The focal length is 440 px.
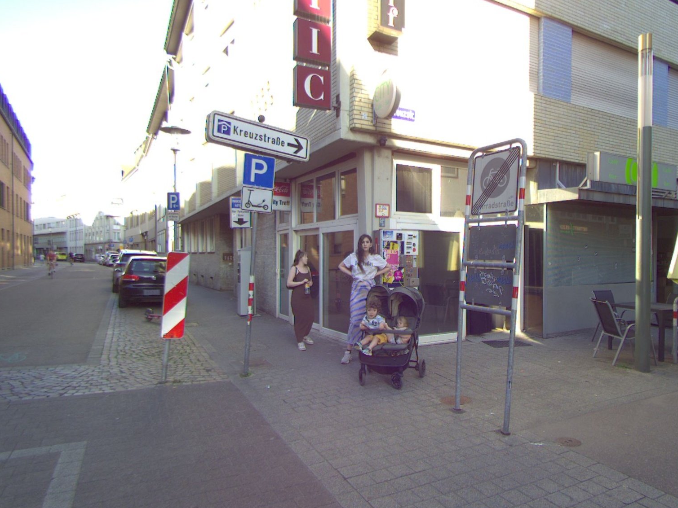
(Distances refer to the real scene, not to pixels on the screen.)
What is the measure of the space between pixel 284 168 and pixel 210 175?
23.9 feet

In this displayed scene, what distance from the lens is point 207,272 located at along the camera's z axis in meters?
20.2

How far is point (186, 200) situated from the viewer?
21889 millimetres

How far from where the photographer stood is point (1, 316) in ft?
34.8

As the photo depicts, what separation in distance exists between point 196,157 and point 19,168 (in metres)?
43.3

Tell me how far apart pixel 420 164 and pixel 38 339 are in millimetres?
7074

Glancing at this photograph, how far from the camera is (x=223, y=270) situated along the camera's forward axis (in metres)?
18.6

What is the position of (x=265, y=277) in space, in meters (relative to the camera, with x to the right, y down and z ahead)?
(-1.81, 0.56, 11.25)

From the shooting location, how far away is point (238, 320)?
10.4 m

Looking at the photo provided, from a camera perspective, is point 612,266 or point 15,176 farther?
point 15,176

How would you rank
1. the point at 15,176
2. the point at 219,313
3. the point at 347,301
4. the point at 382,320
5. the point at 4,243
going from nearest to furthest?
the point at 382,320 < the point at 347,301 < the point at 219,313 < the point at 4,243 < the point at 15,176

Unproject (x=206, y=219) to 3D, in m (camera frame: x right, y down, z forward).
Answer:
(-5.90, -1.48, 20.33)

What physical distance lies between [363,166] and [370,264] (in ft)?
5.01

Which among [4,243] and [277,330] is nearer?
[277,330]

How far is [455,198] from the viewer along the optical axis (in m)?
4.41

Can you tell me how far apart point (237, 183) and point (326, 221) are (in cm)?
248

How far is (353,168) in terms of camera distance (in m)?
6.99

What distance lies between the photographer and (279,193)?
970cm

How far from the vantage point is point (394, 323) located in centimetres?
537

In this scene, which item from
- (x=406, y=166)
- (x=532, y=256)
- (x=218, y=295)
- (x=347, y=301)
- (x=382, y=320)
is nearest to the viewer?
(x=382, y=320)

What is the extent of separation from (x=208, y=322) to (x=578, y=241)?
8160 millimetres

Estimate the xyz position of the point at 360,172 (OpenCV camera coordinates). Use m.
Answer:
(0.33, -1.23, 6.87)

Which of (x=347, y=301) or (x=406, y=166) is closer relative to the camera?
(x=347, y=301)
